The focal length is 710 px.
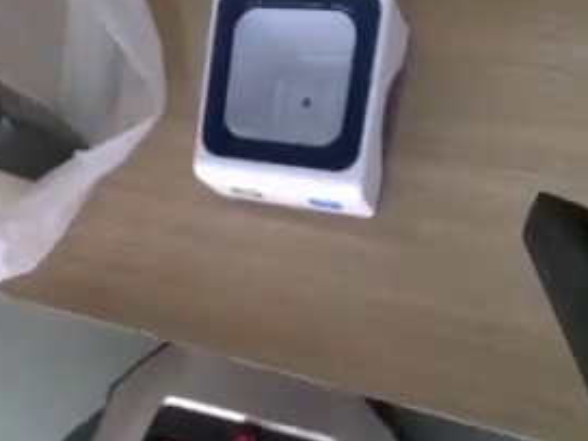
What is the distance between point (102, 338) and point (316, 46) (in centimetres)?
99.1

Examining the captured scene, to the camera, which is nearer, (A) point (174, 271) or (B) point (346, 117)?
(B) point (346, 117)

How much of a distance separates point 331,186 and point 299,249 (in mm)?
68

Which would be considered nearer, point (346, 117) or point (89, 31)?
point (346, 117)

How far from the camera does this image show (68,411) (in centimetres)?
122.9

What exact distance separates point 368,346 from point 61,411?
3.253 ft

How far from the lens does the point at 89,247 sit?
0.452 metres

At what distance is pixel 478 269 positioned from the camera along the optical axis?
1.285 feet

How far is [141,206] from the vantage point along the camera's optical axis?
1.461 ft

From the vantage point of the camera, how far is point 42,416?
1238 mm

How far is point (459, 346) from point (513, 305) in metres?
0.035

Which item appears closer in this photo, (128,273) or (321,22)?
(321,22)

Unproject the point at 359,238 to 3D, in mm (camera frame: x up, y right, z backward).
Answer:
(-11, 36, -409)

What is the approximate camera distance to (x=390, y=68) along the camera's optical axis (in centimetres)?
37.4

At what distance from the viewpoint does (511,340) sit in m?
0.384

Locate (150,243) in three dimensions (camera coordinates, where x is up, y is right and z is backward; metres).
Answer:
(-0.014, -0.092, -0.442)

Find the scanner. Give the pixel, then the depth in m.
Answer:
(295, 96), 0.364 m

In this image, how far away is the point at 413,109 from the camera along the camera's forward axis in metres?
0.409
